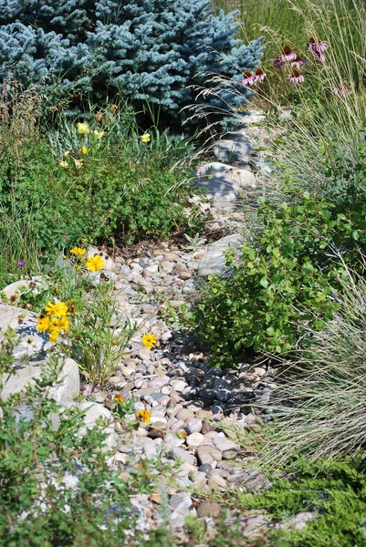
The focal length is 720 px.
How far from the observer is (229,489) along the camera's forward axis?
9.66 feet

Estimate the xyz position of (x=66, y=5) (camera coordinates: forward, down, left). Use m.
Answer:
(6.07, -2.28, 0.99)

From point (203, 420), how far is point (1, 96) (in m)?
3.30

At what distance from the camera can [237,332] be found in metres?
3.50

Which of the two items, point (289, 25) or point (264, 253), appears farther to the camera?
point (289, 25)

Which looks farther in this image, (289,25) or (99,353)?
(289,25)

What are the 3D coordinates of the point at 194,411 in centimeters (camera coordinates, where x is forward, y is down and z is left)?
(354, 68, -6)

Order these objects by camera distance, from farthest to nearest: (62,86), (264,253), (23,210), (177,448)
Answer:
(62,86) → (23,210) → (264,253) → (177,448)

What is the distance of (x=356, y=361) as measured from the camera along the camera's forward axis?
3.20m

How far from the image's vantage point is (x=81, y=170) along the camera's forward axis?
5207mm

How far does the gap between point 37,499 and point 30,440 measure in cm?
22

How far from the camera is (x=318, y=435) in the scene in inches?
117

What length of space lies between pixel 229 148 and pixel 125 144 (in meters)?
1.26

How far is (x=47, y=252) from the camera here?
4.47 metres

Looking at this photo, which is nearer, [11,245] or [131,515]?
[131,515]

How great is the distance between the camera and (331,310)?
10.4 feet

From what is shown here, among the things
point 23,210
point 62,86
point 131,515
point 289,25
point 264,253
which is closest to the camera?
point 131,515

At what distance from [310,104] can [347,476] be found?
3246mm

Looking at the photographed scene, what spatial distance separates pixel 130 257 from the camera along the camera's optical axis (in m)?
5.26

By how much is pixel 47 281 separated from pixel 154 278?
1.19 meters

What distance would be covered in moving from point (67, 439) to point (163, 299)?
2.13 meters

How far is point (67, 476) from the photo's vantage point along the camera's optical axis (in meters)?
2.72

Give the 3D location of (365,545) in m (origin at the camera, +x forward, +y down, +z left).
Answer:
(2.40, 0.91, -0.61)
